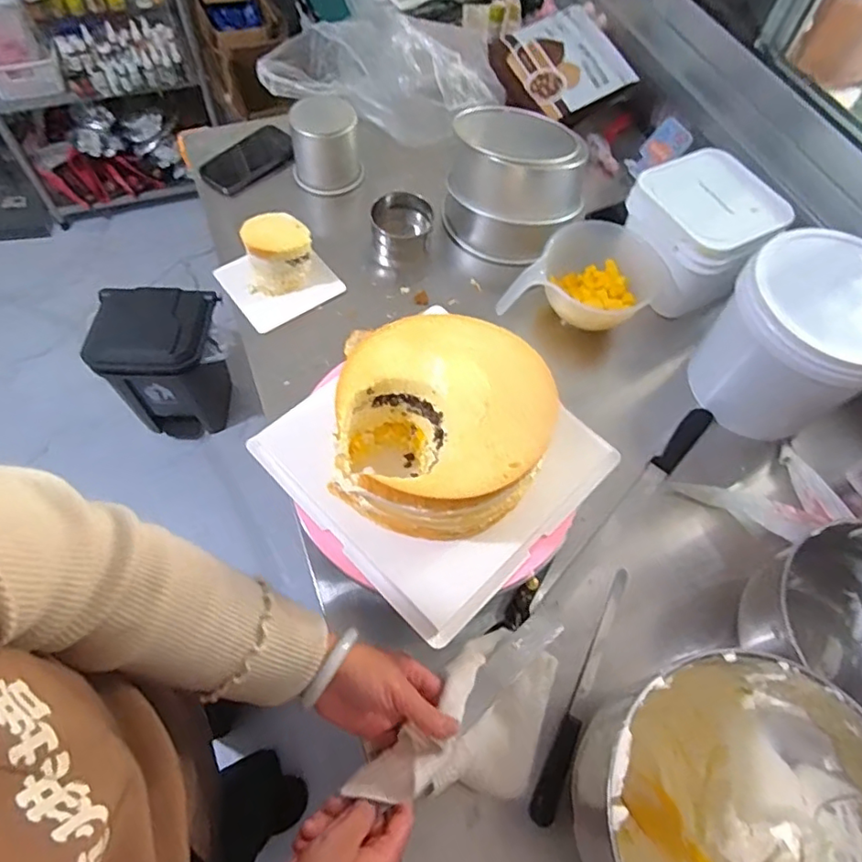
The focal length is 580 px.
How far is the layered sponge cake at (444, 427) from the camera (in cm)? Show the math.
Edge pixels: (334, 410), (560, 410)
Actual span ~ 20.6 cm
Span in the image = 560 - 334 = 226 px
Distance from the camera = focal length * actual span / span in the image = 580 * 20.6 / 226 = 52.9 cm
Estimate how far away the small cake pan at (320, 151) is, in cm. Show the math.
Edge pixels: (325, 95), (325, 196)
Actual span ~ 16.1 cm
Span in the image = 196 - 95 = 101 px
Distance from the camera = focal length * actual span / span in the image = 580 * 16.1 / 101 = 92.5 cm
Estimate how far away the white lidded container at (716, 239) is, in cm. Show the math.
Edge pixels: (763, 181), (650, 306)
Actual span ~ 23.8 cm
Span in the image = sqrt((763 - 650)**2 + (306 - 181)**2) = 169 px
Distance from the camera = focal length * actual span / span in the image = 580 * 23.8 / 169 = 81.7 cm
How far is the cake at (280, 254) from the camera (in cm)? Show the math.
Edge pixels: (275, 212), (275, 296)
Actual span ~ 11.7 cm
Span in the image = 296 - 212 = 84 px
Distance from the camera = focal length * actual span / span in the image = 580 * 11.7 / 84 = 80.8 cm
